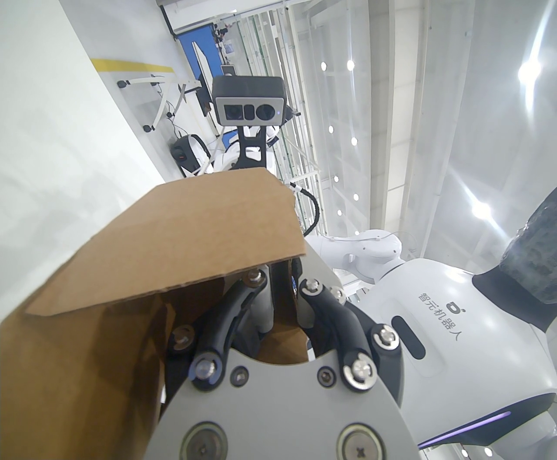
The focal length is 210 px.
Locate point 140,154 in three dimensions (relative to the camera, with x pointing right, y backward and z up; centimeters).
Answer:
(-35.5, -49.6, 18.6)

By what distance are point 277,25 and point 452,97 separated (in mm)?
4210

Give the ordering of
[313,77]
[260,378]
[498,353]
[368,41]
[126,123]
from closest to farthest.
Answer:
[260,378], [498,353], [126,123], [368,41], [313,77]

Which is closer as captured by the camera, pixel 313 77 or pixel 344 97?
pixel 344 97

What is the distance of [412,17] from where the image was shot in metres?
2.869

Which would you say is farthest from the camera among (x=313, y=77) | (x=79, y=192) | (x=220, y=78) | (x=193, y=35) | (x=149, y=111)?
(x=313, y=77)

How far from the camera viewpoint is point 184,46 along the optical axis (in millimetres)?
4066

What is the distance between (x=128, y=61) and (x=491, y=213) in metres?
5.181

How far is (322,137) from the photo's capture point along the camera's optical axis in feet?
19.428

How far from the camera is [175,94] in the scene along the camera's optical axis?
289.9 cm

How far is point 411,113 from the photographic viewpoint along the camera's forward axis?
3766 mm

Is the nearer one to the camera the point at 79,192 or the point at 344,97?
the point at 79,192

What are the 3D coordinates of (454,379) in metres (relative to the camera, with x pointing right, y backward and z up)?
(0.223, -0.252, -0.196)

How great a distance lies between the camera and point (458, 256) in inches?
154.93

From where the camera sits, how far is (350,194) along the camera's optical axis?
606.9 centimetres

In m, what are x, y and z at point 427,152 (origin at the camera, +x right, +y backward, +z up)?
(2.671, -3.769, 1.453)

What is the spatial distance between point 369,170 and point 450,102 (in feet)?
7.128

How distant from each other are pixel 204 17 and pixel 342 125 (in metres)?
3.677

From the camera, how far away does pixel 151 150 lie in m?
1.928

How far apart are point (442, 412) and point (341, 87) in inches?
224.96

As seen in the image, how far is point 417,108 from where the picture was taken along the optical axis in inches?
142.86

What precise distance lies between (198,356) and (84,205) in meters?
0.365
